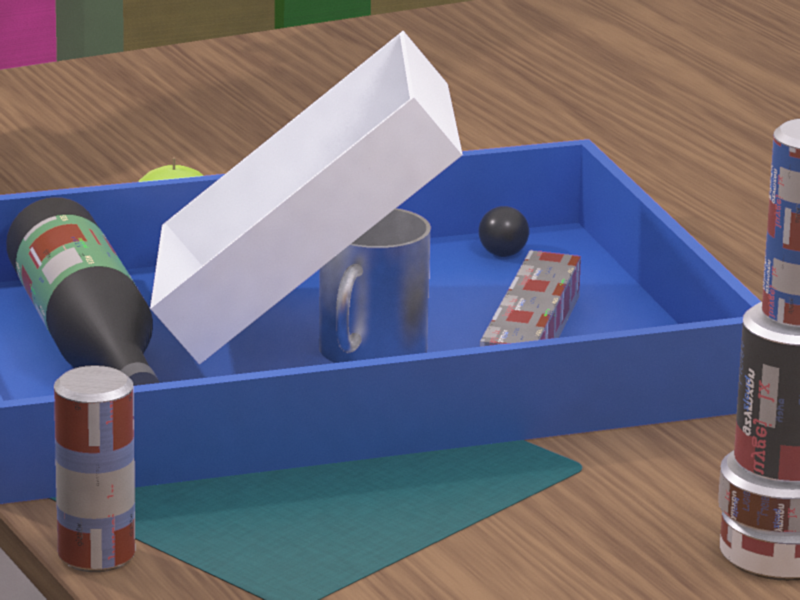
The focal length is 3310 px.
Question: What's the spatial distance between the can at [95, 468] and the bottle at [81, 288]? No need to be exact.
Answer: 1 foot

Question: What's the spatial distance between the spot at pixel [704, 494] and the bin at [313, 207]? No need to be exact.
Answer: 1 foot

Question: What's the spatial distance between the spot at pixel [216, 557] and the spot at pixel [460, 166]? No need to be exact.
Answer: 2 feet

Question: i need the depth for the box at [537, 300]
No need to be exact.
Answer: 9 feet

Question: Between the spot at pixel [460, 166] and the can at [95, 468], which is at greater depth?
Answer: the spot at pixel [460, 166]

